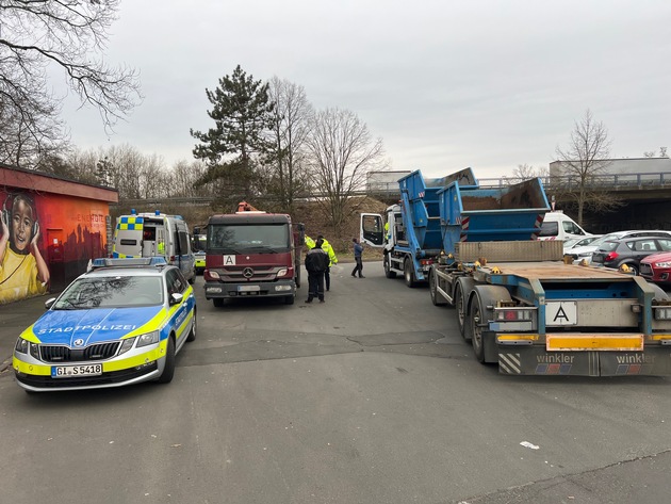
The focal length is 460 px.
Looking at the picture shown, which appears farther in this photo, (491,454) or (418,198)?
(418,198)

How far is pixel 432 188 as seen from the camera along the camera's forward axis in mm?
13570

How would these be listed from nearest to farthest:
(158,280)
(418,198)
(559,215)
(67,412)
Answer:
(67,412) → (158,280) → (418,198) → (559,215)

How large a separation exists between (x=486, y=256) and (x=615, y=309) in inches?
126

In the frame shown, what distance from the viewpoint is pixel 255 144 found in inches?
1426

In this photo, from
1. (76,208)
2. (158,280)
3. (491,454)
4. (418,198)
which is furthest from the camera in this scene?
(76,208)

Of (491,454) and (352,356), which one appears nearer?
(491,454)

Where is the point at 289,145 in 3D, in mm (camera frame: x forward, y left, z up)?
(37969, 3816, 8772)

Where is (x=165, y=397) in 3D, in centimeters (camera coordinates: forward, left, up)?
(539, 199, -170)

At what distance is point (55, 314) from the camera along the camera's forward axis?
19.7 feet

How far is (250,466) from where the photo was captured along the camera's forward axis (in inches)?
146

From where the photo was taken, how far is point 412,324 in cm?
945

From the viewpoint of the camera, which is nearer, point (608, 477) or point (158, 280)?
point (608, 477)

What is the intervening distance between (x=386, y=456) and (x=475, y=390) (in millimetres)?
2067

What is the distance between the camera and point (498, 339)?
5582 millimetres

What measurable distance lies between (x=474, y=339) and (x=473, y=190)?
5.01m

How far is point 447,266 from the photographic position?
406 inches

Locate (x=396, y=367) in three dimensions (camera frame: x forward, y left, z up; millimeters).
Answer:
(6484, -861, -1618)

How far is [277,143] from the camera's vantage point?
37375mm

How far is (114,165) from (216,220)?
138 ft

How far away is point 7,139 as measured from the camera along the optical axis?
11.9 m

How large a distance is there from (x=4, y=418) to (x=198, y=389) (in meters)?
2.01

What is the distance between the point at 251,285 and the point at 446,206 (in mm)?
5147
